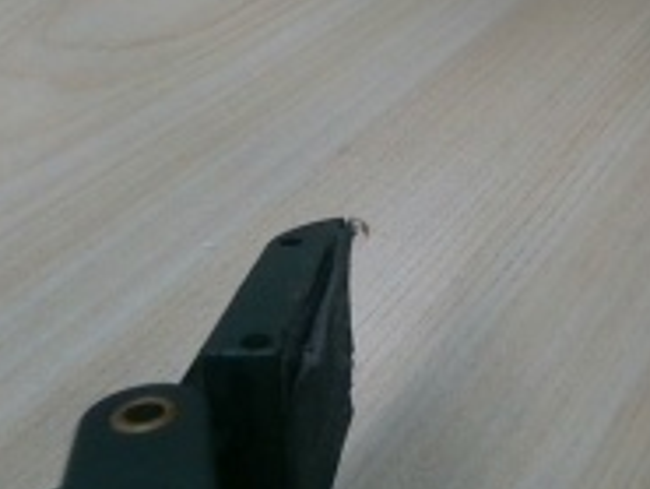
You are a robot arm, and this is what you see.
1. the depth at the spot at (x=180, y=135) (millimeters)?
173 mm
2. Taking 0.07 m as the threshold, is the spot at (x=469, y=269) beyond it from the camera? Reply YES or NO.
YES
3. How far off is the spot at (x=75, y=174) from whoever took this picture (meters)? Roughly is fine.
0.17 m
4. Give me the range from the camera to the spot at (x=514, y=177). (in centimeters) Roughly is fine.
17 cm
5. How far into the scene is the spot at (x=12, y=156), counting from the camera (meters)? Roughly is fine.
0.17 m
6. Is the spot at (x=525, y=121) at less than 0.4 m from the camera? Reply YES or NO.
YES
